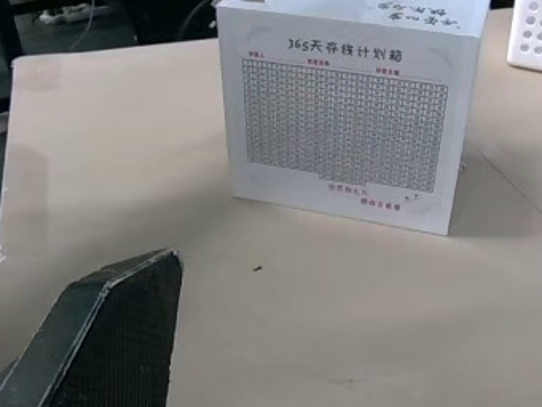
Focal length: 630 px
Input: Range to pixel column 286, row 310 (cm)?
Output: 38.0cm.
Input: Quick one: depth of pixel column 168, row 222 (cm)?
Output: Maybe 45.4cm.
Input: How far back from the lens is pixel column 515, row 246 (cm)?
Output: 42.8cm, roughly.
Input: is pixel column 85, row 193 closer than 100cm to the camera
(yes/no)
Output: Yes.
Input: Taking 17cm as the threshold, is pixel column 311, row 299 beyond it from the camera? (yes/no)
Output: Yes.
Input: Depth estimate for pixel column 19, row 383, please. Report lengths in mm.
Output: Close to 65mm.
